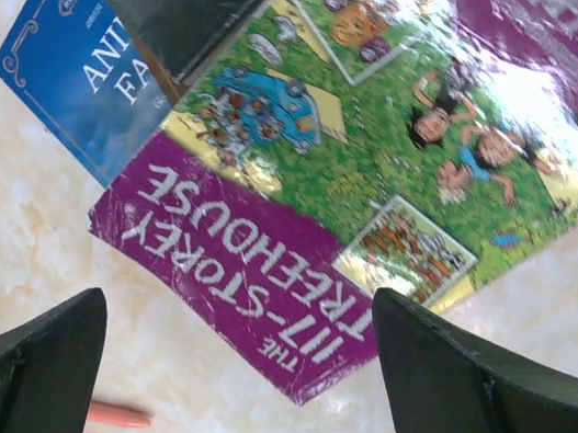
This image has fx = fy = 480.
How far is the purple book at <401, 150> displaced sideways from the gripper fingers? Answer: It comes to 57 millimeters right.
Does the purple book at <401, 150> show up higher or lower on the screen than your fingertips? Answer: The purple book at <401, 150> is higher in the photo.
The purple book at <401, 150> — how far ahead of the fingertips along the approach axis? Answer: 50 millimeters along the approach axis.
